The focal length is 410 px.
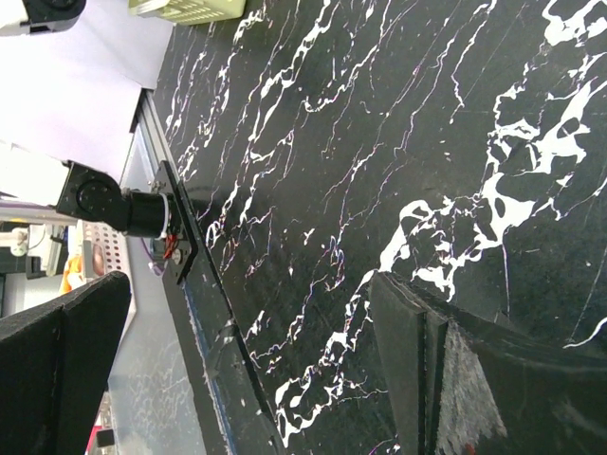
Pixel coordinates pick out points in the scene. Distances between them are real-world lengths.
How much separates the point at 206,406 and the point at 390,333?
0.364m

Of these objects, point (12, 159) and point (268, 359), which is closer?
point (268, 359)

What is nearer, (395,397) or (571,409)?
(571,409)

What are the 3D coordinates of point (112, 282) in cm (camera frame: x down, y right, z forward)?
(1.7, -6.1, 12.6)

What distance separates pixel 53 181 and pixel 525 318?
474 mm

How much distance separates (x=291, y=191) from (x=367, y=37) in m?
0.127

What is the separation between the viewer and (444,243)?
8.92 inches

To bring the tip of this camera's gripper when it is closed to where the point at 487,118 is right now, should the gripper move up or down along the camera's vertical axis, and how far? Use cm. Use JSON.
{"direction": "up", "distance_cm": 7.3}

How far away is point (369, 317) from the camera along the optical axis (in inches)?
10.36

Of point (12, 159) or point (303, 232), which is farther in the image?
point (12, 159)

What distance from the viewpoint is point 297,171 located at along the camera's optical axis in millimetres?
339

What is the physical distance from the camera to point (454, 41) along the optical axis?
23.3 cm

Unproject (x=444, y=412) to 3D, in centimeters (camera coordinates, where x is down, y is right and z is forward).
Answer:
(4.1, 3.1, 9.3)

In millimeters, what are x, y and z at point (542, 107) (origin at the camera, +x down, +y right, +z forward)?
(-54, 107, 194)

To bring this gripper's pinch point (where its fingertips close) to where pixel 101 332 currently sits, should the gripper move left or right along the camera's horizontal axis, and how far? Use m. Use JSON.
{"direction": "left", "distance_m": 0.040}

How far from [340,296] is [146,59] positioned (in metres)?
0.615

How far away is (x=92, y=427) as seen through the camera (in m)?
0.110

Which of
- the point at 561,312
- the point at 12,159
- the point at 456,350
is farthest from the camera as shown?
the point at 12,159

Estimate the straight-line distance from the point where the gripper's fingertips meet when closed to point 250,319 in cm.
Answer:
23.9

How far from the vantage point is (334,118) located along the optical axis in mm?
308

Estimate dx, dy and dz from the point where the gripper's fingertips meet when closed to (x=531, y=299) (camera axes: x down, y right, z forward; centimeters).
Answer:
(1.3, 12.1, 4.2)

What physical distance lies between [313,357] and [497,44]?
0.226m

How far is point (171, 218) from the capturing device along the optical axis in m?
0.540

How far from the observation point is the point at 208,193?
47.6 centimetres

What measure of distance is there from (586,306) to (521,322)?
0.089ft

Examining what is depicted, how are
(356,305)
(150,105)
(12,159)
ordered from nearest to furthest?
(356,305) < (12,159) < (150,105)

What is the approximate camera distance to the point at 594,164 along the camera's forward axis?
0.578 feet
